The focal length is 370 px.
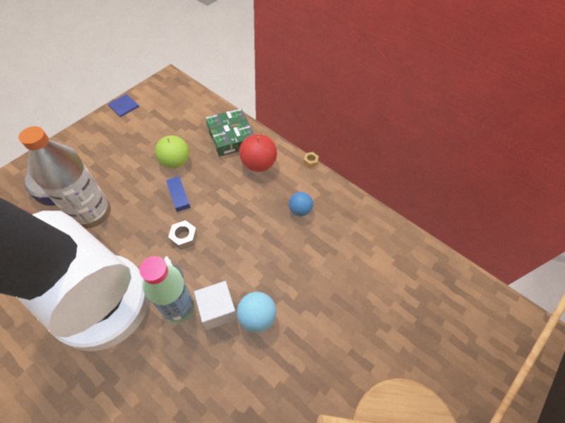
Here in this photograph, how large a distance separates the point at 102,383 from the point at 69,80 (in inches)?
71.62

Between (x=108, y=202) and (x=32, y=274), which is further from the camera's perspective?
(x=108, y=202)

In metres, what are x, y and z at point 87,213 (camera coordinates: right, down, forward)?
(-0.311, 0.003, 0.581)

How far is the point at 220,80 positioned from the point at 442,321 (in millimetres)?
1690

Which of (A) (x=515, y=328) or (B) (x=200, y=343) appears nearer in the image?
(B) (x=200, y=343)

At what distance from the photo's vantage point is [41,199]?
61.2 cm

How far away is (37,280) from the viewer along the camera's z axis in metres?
0.355

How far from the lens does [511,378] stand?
524 millimetres

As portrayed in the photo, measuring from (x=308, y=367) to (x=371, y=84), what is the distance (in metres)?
0.666

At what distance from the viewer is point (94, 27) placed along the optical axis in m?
2.076

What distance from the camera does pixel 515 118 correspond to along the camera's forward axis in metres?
0.713

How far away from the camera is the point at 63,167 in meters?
0.502

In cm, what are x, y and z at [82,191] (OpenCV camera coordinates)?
(-29.8, -3.0, 54.6)

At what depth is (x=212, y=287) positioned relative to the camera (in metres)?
0.523

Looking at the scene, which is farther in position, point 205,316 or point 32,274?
point 205,316

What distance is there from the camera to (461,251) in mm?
1063

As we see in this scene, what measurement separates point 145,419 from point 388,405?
32.1 centimetres
